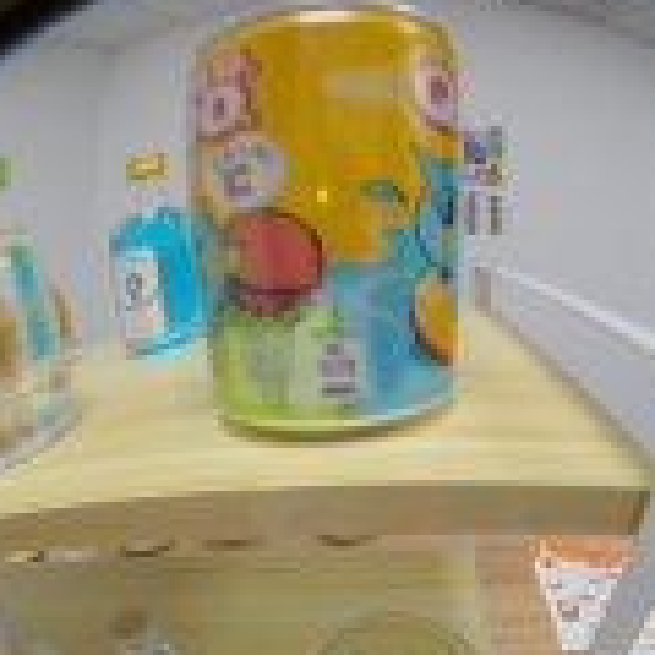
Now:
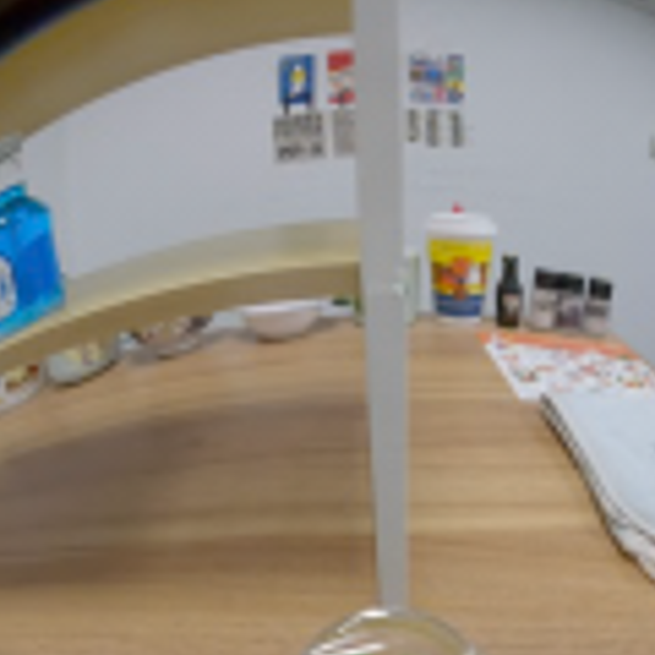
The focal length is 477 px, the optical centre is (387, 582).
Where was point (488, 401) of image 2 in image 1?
[536, 653]
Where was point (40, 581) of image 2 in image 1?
out of view
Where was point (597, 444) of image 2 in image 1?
out of view
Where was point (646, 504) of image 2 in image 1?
out of view
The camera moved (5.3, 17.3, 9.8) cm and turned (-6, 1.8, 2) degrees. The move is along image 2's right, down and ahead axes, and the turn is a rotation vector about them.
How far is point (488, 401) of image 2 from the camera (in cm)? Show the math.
Match in image 1: (536, 653)
Lens distortion: too large to triangulate
Estimated depth ≈ 37.9 cm
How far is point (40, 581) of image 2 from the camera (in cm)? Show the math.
Match in image 1: out of view, so can't triangulate
Estimated depth ≈ 24.8 cm
